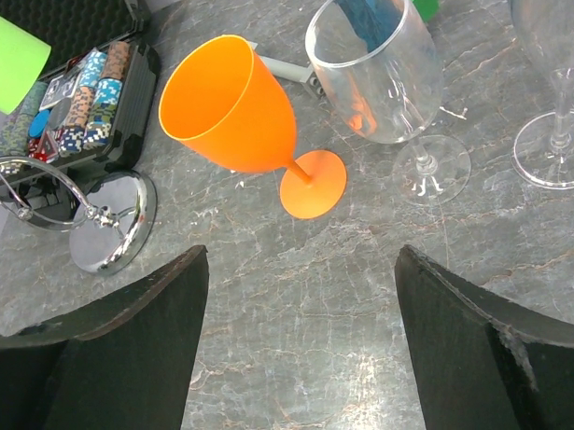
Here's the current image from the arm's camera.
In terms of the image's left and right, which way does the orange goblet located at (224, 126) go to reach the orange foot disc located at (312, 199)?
right

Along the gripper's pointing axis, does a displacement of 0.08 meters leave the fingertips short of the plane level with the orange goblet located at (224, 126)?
yes

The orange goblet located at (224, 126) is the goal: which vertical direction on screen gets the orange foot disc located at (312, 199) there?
up

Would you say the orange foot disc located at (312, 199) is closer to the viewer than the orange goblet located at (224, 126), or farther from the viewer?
farther

